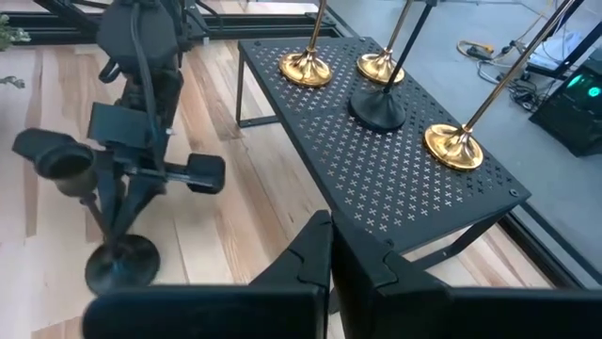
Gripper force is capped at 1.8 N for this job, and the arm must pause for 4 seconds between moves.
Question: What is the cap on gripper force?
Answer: 1.8 N

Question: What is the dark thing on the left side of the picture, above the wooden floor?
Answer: It is a robot arm with a gripper at its end.

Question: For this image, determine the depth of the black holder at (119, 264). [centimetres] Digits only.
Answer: 29.4

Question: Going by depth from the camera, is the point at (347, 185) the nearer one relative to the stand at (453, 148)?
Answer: Yes.

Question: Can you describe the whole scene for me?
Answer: A black metal table holding several upright stands with round bases sits on a light wooden surface. A robot arm reaches in from the left, and dark gripper jaws are visible at the bottom. Cables and a dark box with green lights are on the grey floor at the upper right.

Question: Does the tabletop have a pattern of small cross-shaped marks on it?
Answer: Yes, small crosses cover much of the tabletop.

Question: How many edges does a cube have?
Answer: Twelve edges

